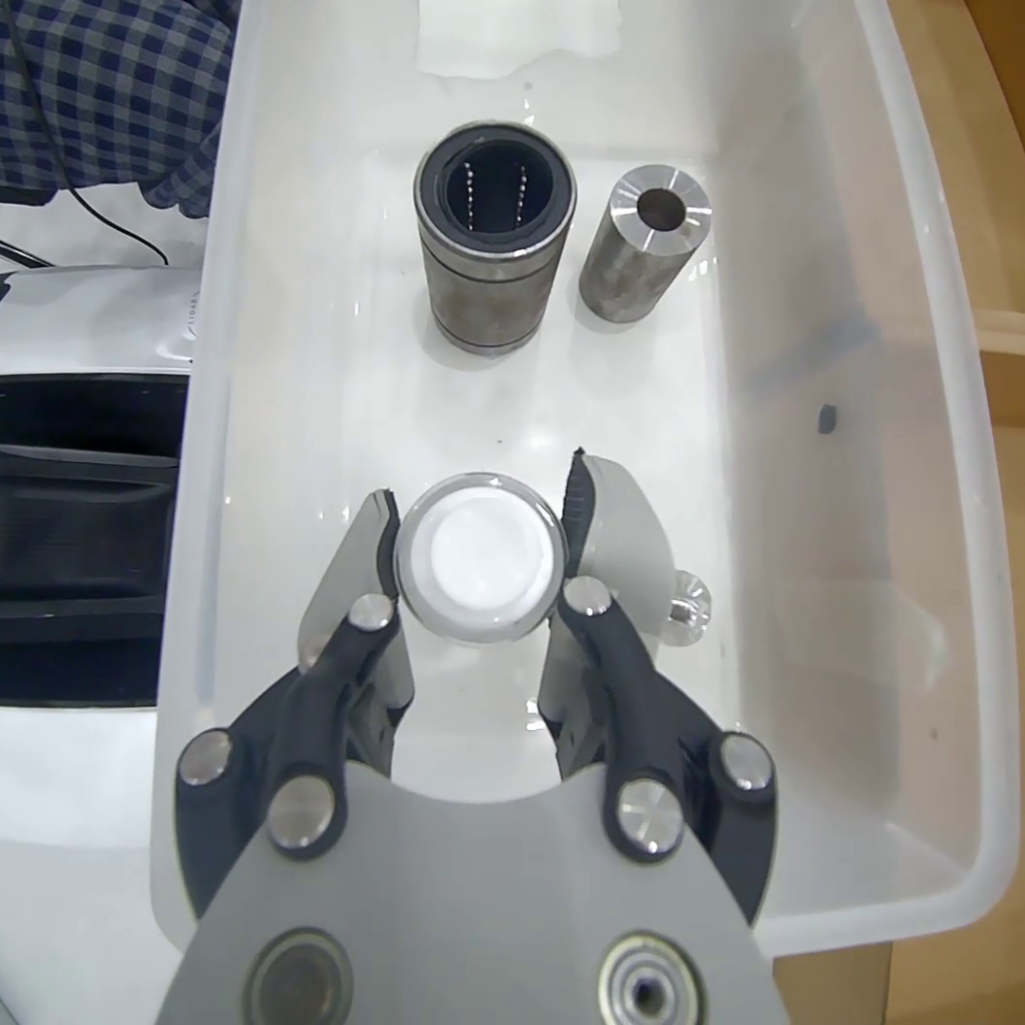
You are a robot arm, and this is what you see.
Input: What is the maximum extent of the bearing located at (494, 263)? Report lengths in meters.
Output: 0.080 meters
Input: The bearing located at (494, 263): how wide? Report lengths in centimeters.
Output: 4.6 centimeters
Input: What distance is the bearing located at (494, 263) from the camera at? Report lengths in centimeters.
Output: 14.3 centimeters
